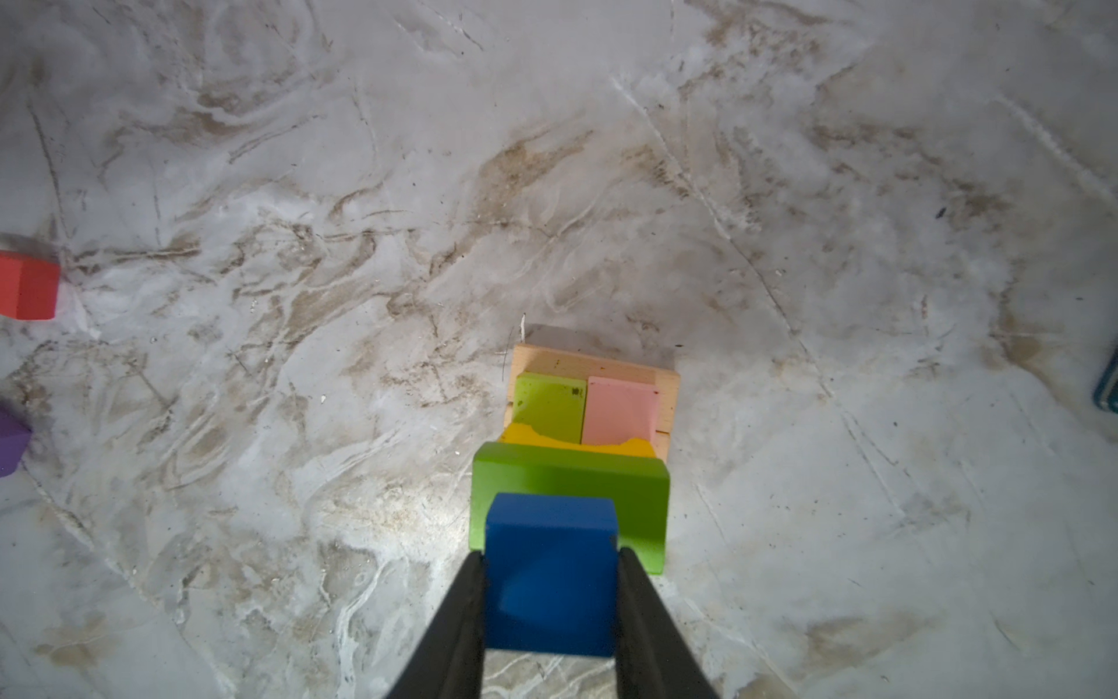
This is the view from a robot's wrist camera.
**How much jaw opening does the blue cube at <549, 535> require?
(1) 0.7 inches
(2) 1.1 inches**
(2) 1.1 inches

